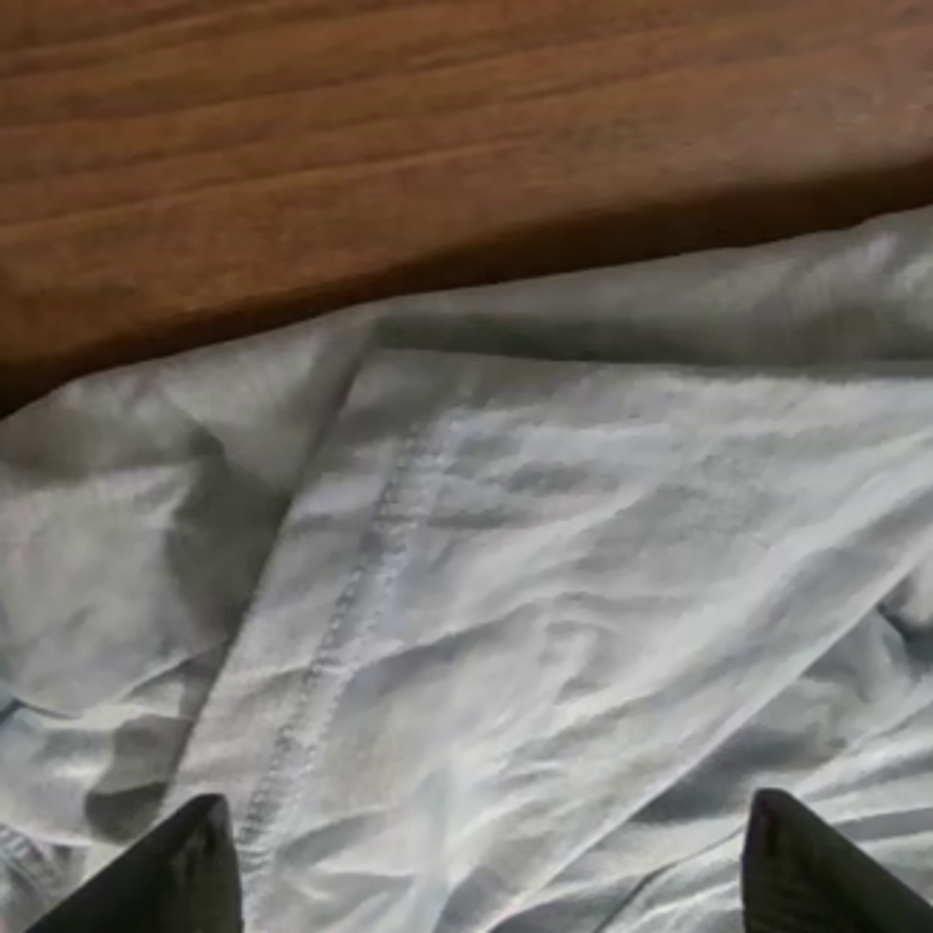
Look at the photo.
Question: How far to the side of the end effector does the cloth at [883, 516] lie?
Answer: 2.9 in to the right

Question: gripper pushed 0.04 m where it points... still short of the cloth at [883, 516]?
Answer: yes

